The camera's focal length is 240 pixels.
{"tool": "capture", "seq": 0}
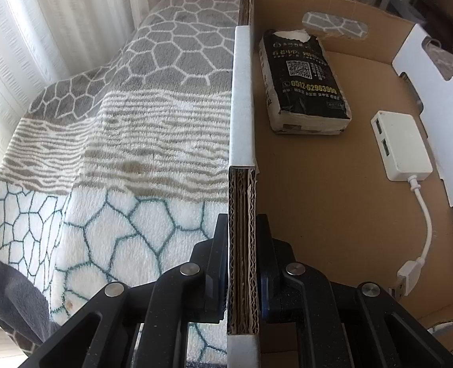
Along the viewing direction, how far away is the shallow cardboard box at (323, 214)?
The estimated depth of the shallow cardboard box at (323, 214) from the camera is 13.7 cm.

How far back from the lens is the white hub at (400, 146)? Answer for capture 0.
The camera is separated from the white hub at (400, 146) by 14.1 cm.

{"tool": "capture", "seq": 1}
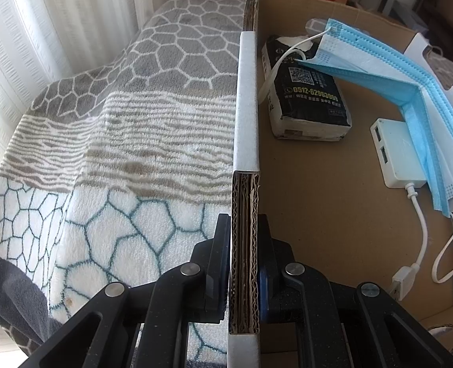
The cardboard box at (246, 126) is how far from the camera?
By my estimate, the cardboard box at (246, 126) is 9.3 cm from the camera.

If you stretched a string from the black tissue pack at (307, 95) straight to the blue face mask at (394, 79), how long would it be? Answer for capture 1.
Going straight from the black tissue pack at (307, 95) to the blue face mask at (394, 79) covers 6.6 cm.

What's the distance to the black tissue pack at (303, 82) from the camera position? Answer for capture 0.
By my estimate, the black tissue pack at (303, 82) is 14.6 cm from the camera.

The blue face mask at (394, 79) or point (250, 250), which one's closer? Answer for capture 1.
Looking at point (250, 250) and the blue face mask at (394, 79), the camera sits closer to point (250, 250).

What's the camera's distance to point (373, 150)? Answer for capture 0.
Seen from the camera, point (373, 150) lies at a depth of 15.5 cm.

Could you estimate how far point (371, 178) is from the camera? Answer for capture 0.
The distance between the lens and point (371, 178) is 14.6 cm.

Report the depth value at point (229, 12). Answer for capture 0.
The distance between the camera and point (229, 12) comes out to 22.9 cm.

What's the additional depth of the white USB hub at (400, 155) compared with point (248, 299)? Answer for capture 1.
The extra depth of the white USB hub at (400, 155) over point (248, 299) is 6.9 cm.

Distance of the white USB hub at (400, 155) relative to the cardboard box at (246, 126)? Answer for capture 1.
distance from the cardboard box at (246, 126) to the white USB hub at (400, 155) is roughly 13.0 cm

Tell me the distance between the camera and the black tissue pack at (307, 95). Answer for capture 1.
Measured from the camera, the black tissue pack at (307, 95) is 14.7 cm away.

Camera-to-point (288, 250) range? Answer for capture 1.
Measured from the camera, point (288, 250) is 9.0 cm away.

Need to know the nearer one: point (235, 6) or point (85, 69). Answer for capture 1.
When point (235, 6) and point (85, 69) are compared by distance to the camera, the closer is point (235, 6).

